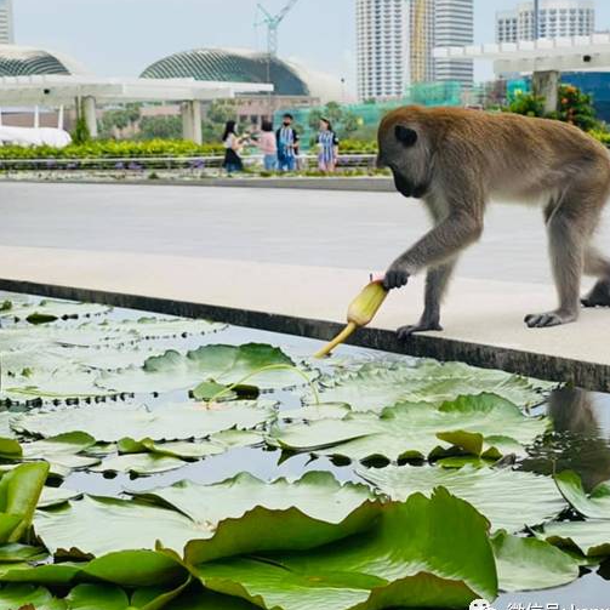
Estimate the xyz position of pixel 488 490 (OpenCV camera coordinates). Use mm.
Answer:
(362, 366, 2295)

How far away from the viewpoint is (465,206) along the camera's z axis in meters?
4.43

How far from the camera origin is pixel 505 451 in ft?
8.78

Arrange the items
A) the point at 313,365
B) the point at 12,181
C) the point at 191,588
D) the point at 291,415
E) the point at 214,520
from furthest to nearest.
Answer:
the point at 12,181 > the point at 313,365 > the point at 291,415 > the point at 214,520 > the point at 191,588

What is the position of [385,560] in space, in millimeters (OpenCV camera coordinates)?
(125, 400, 1824)

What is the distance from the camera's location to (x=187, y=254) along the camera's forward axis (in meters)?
10.2

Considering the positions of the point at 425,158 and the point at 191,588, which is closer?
the point at 191,588

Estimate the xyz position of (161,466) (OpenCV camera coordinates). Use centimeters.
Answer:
(-32, 36, 261)

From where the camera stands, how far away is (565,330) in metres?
4.25

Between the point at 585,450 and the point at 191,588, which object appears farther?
the point at 585,450

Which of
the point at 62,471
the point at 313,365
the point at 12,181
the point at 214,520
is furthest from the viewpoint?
the point at 12,181

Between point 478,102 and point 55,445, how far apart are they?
7601 cm

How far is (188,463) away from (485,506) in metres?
0.76

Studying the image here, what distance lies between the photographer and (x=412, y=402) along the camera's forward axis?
10.1 feet

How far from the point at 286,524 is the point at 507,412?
124 cm

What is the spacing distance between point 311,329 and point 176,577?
278 centimetres

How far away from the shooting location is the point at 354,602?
66.8 inches

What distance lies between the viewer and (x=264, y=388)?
3.47m

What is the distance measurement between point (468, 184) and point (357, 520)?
8.92ft

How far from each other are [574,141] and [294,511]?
3.22m

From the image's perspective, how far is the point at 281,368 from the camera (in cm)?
353

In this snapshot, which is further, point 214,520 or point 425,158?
point 425,158

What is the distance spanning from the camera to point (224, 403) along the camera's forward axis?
3.26 metres
